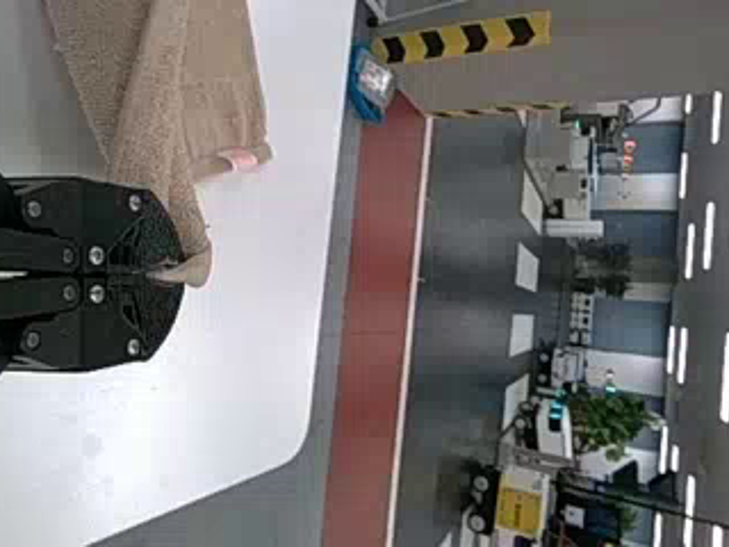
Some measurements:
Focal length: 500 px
estimated 3D distance, point column 456, row 110 to point column 317, row 384 (feet) = 5.7
point column 522, row 165 range from camera (feet) = 20.8
camera depth of point column 370, row 174 (feet) = 8.2
3D dist point column 673, row 443 to point column 522, row 165 (feet) = 27.6
